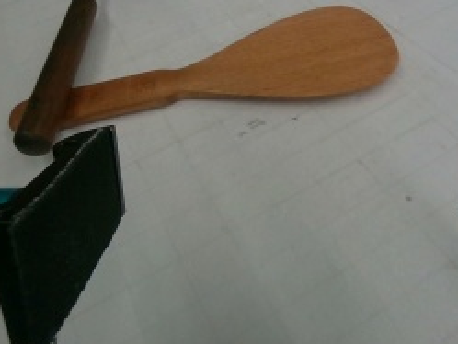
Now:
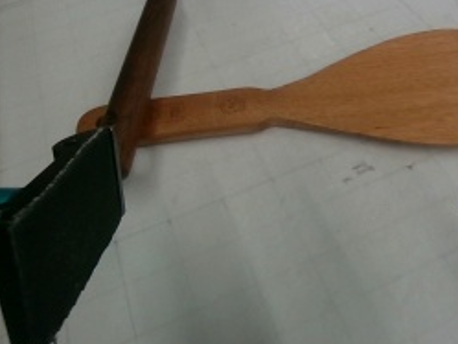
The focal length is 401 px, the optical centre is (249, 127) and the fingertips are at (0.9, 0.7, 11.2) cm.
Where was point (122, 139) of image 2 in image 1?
[43, 118]
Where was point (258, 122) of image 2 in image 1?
[166, 96]
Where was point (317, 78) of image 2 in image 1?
[218, 56]
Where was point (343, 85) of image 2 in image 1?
[239, 59]
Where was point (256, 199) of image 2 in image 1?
[165, 158]
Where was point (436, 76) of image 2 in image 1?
[317, 44]
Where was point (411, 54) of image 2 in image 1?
[298, 29]
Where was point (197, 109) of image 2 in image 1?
[114, 91]
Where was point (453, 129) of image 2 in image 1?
[328, 83]
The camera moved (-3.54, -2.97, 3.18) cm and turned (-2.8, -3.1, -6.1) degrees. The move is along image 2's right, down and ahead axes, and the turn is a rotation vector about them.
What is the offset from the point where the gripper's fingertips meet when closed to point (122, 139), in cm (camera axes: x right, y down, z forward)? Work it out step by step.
Match in image 1: (43, 118)
Lens distortion: small
With the camera's turn undone = (43, 118) rotated by (2.8, 3.1, 6.1) degrees = (72, 79)
Shift in y = 79 - 139 = -60 px
Pixels from centre = 79 - 127 = -48 px
Depth = (focal length * move down - pixels from centre * move ahead) / shift = (401 * (-2.97) - (-48) * 3.18) / (-60) = (-1190.97 - (-152.64)) / (-60) = -1038.33 / (-60) = 17.3 cm
Right of the camera = (x - centre x) * depth / focal length = (122 - 249) * 17.3 / 401 = -5.5 cm
Down from the camera = (y - centre y) * depth / focal length = (139 - 127) * 17.3 / 401 = 0.5 cm
Offset = (right, down, depth) - fingertips = (-5.5, 0.5, 17.3) - (0.9, 0.7, 11.2) = (-6.4, -0.2, 6.1) cm
Would closing now pinch that exact spot? no
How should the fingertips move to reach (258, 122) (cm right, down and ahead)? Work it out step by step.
Match in image 1: (166, 96)
Lens distortion: small
With the camera's turn undone = (166, 96) rotated by (2.8, 3.1, 6.1) degrees = (193, 69)
Shift in x = 193 - 258 = -65 px
Pixels from centre = 193 - 249 = -56 px
Depth = (focal length * move right - pixels from centre * move ahead) / shift = (401 * (-3.54) - (-56) * 3.18) / (-65) = (-1419.54 - (-178.08)) / (-65) = -1241.46 / (-65) = 19.1 cm
Right of the camera = (x - centre x) * depth / focal length = (258 - 249) * 19.1 / 401 = 0.4 cm
Down from the camera = (y - centre y) * depth / focal length = (122 - 127) * 19.1 / 401 = -0.2 cm
Offset = (right, down, depth) - fingertips = (0.4, -0.2, 19.1) - (0.9, 0.7, 11.2) = (-0.5, -0.9, 7.9) cm
Would closing now pinch that exact spot? no
